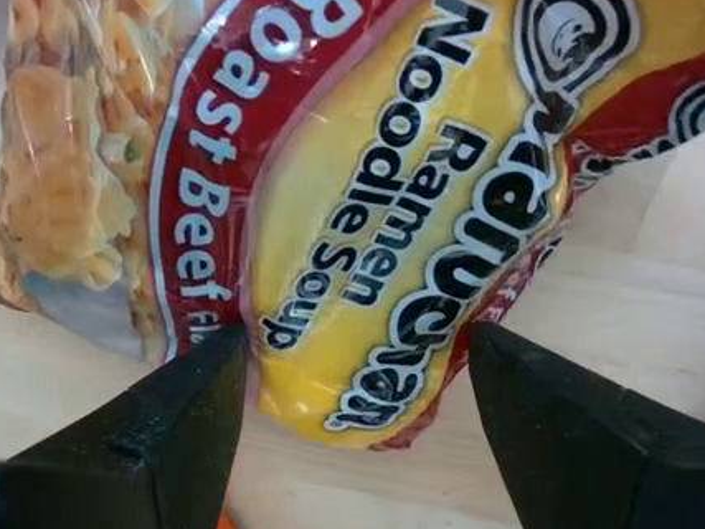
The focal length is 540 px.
Tell me the gap between the fingertips and the packet @ (311,139). I need it in cm.
Answer: 4.6
